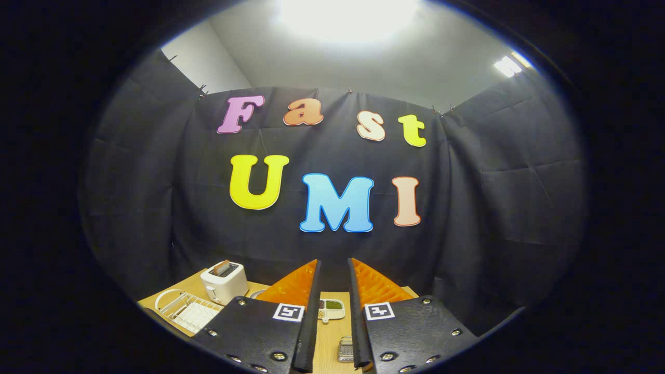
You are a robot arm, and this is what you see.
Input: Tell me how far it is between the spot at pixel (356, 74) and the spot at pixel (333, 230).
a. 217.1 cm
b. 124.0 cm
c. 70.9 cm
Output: a. 217.1 cm
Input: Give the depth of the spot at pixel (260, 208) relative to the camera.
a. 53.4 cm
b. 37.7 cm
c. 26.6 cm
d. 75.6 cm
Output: d. 75.6 cm
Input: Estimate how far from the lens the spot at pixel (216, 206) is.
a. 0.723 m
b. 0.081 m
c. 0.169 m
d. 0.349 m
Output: a. 0.723 m
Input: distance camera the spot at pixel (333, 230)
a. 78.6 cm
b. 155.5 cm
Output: a. 78.6 cm
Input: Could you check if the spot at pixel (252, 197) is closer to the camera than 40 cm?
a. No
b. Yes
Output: a. No
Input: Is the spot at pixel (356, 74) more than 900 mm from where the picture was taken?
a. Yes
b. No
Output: a. Yes
